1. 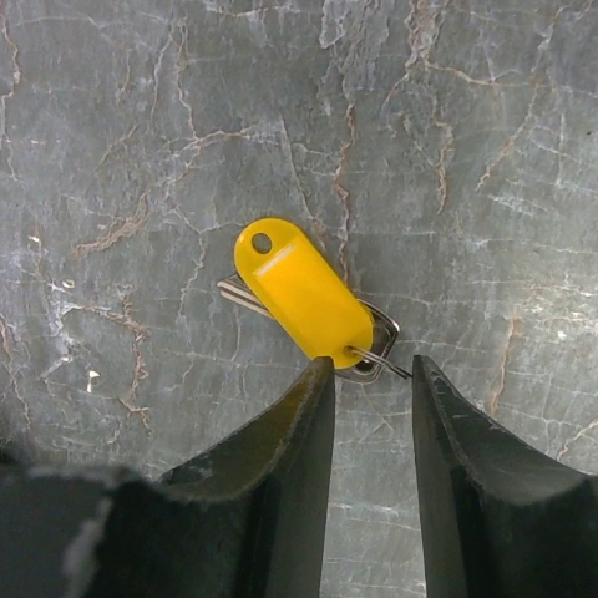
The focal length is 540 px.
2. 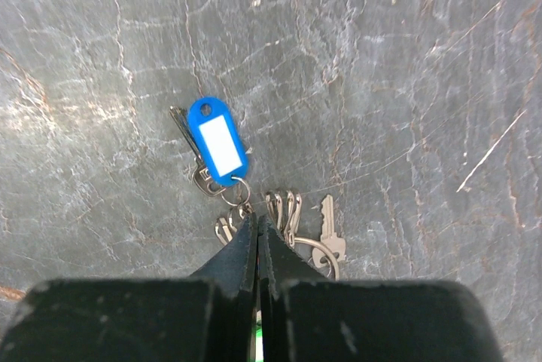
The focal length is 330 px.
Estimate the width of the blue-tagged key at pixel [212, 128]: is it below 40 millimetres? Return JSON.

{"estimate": true}

